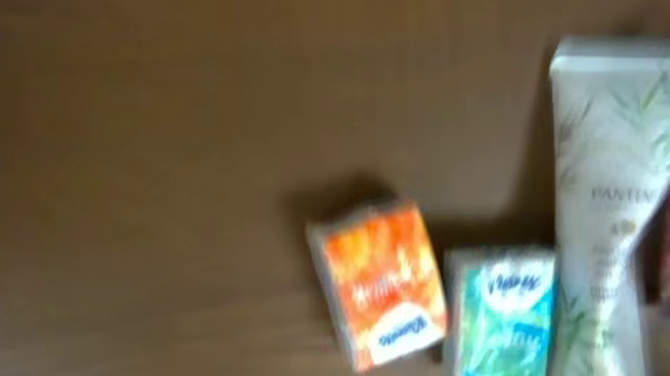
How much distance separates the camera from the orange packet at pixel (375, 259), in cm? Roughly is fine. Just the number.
26
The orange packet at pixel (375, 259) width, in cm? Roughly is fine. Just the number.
6
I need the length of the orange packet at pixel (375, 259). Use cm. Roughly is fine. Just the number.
8
